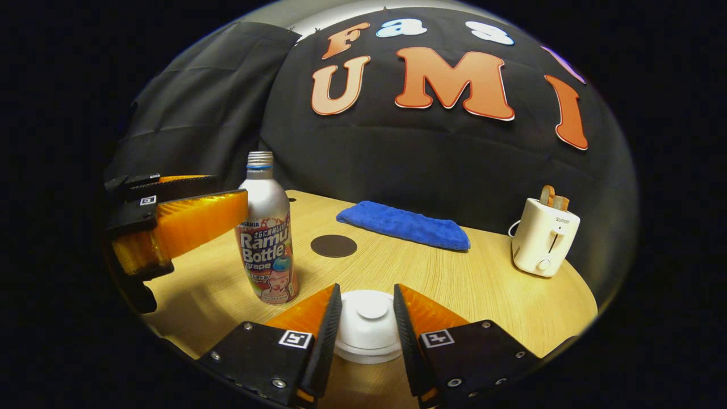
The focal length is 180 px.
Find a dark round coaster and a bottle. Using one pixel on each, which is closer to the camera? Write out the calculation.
Dark round coaster: at (331, 245), depth ≈ 38.4 cm
Bottle: at (263, 237), depth ≈ 15.9 cm
Comparison: 15.9 < 38.4
Answer: bottle
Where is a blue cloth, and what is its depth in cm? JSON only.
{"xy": [400, 223], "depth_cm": 49.1}
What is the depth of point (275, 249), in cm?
17.2
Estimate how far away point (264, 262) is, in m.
0.17
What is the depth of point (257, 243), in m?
0.16
